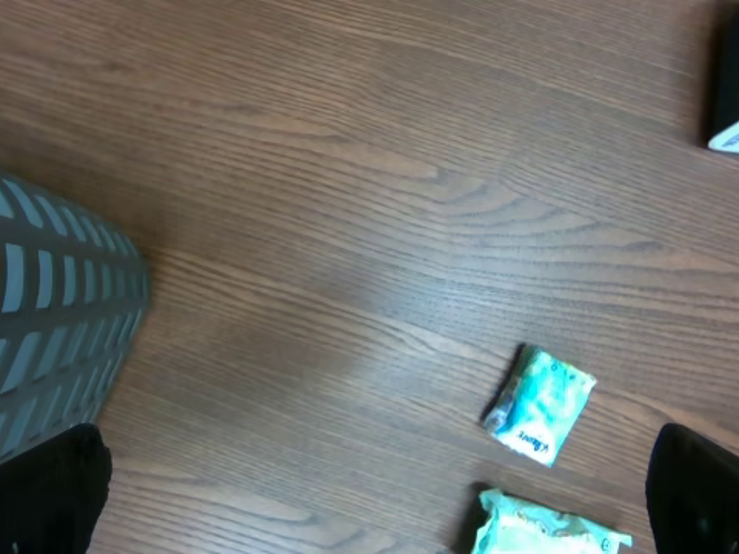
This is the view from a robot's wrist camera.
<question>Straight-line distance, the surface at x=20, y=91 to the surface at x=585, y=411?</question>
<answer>Around 50.4 centimetres</answer>
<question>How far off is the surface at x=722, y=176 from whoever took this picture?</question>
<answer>Around 40.3 centimetres</answer>
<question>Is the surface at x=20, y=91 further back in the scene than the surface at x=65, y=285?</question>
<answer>Yes</answer>
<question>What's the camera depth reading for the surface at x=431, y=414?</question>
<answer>Around 38.6 centimetres</answer>
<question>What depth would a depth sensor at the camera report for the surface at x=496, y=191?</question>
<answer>Around 39.2 centimetres</answer>
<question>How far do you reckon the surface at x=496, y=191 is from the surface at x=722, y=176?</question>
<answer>Around 18.2 centimetres</answer>
